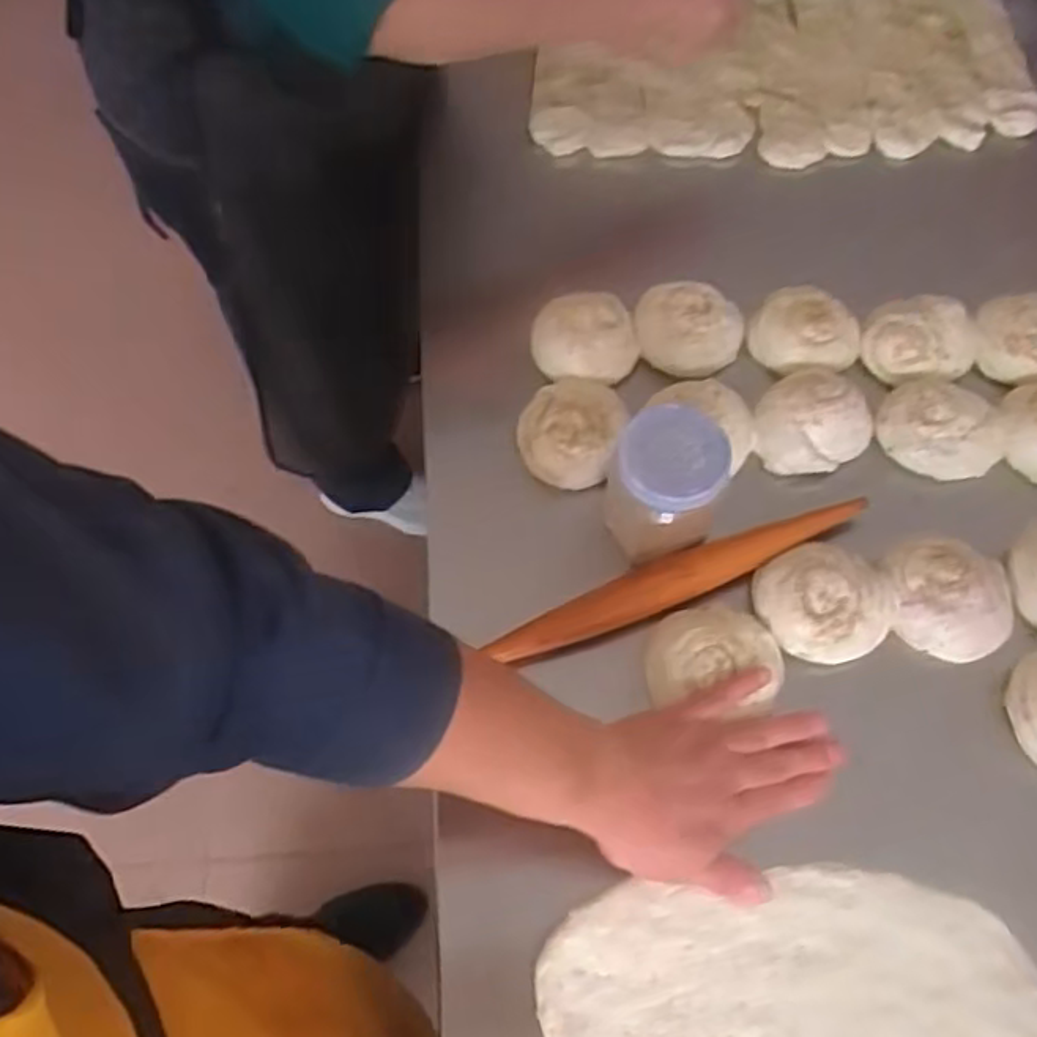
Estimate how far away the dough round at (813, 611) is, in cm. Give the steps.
Edge pixels: (752, 603), (892, 604)
Real size: about 9.4 cm
Size in the image = sqrt((892 - 752)^2 + (604 - 603)^2) = 140 px
Focal length: about 950 px
Depth = focal length * real size / size in the image = 950 * 9.4 / 140 = 63.8 cm
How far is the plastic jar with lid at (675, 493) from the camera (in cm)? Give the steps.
Edge pixels: (660, 403), (660, 556)
Real size: about 10.0 cm
Size in the image = 556 - 403 = 153 px
Depth = focal length * real size / size in the image = 950 * 10.0 / 153 = 62.1 cm
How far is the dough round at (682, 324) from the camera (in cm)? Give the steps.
Edge pixels: (634, 328), (744, 328)
Real size: about 8.6 cm
Size in the image = 744 - 634 = 110 px
Depth = focal length * real size / size in the image = 950 * 8.6 / 110 = 74.3 cm
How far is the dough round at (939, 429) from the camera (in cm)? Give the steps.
Edge pixels: (874, 430), (1003, 430)
Real size: about 9.5 cm
Size in the image = 1003 - 874 = 129 px
Depth = focal length * real size / size in the image = 950 * 9.5 / 129 = 70.0 cm
